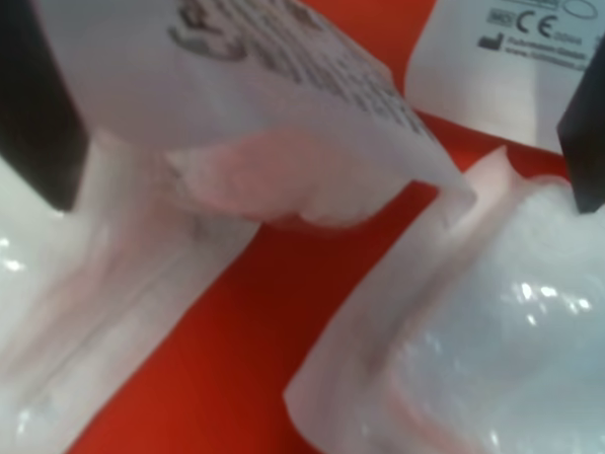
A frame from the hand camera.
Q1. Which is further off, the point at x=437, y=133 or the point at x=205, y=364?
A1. The point at x=437, y=133

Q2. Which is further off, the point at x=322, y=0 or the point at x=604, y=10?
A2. The point at x=322, y=0

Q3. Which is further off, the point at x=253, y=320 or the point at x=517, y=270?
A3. The point at x=253, y=320

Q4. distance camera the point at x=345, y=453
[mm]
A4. 106 millimetres

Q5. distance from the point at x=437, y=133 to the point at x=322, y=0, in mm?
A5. 56 millimetres

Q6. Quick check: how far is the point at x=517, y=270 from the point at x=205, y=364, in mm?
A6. 58 millimetres

